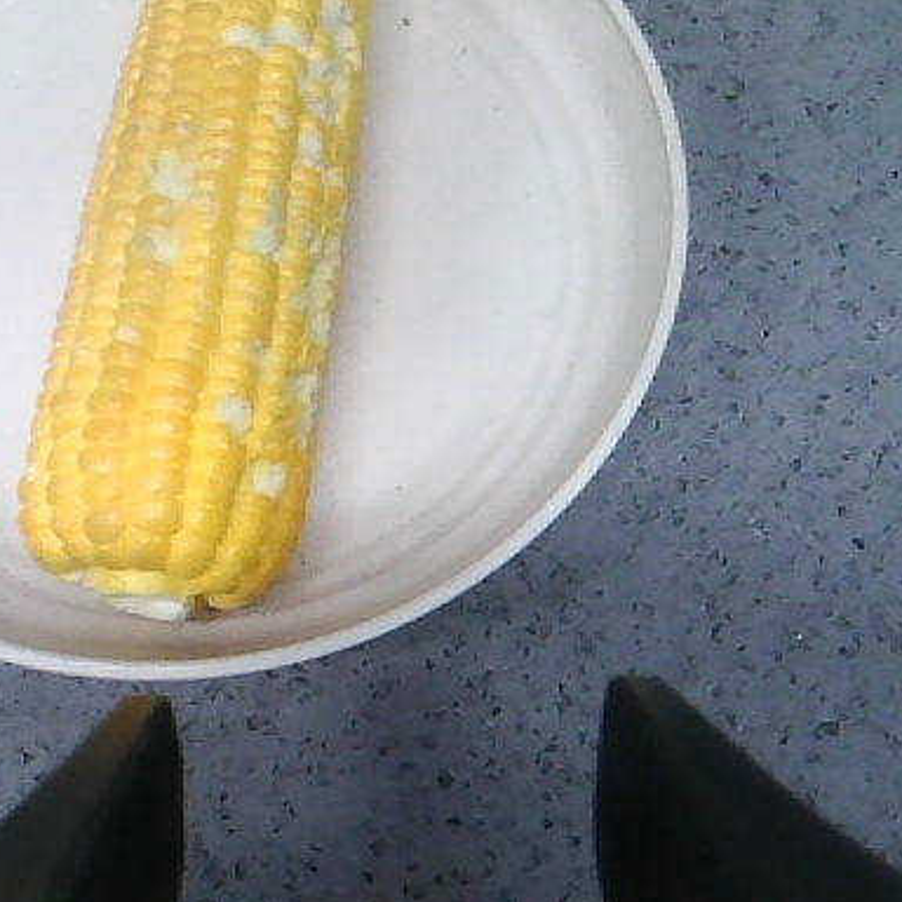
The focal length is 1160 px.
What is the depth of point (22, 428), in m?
0.230
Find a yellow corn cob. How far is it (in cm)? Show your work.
Position in the image: (170, 461)
Opposite edges: (77, 261), (335, 297)
Size in the image = sqrt((335 - 77)^2 + (297 - 261)^2) = 260 px
True size ≈ 4.4 cm
Distance = focal length * true size / size in the image = 1160 * 4.4 / 260 = 19.6 cm
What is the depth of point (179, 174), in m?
0.195
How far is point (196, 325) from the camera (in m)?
0.187
